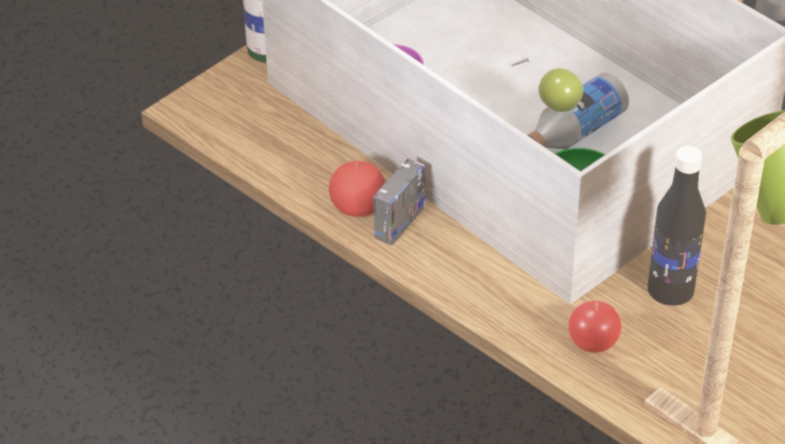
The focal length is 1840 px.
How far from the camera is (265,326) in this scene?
319.1 cm

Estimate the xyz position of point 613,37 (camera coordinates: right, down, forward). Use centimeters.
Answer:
(31.8, -26.6, 265.0)

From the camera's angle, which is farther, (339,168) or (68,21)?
(68,21)

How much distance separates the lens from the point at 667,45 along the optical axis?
101.08 inches

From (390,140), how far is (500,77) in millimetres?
260

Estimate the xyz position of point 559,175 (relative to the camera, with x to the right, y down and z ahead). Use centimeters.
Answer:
(20.1, -5.6, 221.5)

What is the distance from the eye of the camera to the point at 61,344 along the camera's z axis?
3.17m

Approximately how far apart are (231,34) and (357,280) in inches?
29.70

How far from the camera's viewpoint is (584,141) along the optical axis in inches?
100.54

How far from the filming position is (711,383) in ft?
6.88

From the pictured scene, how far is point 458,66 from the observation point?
267.5 cm

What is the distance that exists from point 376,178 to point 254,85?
0.33 meters

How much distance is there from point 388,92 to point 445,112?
0.373ft

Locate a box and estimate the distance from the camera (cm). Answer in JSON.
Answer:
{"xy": [399, 202], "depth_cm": 238.2}

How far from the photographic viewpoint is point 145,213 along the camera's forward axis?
3400 mm

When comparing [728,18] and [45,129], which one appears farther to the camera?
[45,129]

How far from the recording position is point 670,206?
2.23m
